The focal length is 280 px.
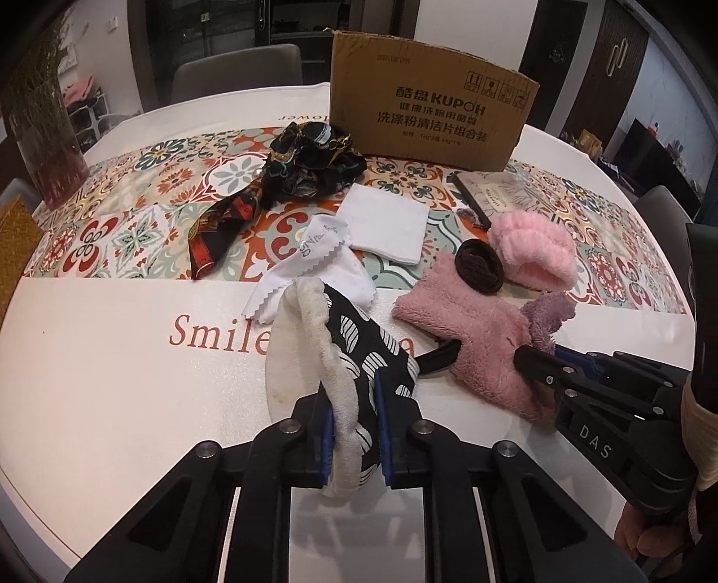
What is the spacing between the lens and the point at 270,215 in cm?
23.2

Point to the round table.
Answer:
(111,381)

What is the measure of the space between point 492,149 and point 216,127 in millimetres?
425

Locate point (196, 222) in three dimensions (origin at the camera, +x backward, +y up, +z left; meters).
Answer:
(-0.201, 0.071, 0.136)

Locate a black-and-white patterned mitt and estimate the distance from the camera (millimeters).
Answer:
(354,341), 124 millimeters

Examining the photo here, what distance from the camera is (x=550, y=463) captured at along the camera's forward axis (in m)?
0.136

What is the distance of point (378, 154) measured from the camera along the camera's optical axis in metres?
0.293

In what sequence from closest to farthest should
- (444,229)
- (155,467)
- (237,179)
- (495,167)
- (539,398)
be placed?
(155,467) → (539,398) → (444,229) → (237,179) → (495,167)

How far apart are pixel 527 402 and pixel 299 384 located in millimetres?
147

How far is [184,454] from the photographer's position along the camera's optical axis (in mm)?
126

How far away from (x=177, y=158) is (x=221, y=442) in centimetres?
37.5

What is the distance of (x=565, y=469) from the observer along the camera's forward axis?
13.2 centimetres

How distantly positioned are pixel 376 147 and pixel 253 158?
0.486 ft

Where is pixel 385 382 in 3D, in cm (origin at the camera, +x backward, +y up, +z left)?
(-10.5, -3.0, -1.2)

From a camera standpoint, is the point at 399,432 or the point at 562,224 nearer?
the point at 399,432

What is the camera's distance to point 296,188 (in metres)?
0.232

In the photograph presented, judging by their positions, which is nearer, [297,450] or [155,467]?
[297,450]

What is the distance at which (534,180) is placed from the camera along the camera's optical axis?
33.3 cm

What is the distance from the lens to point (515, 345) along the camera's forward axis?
6.70 inches
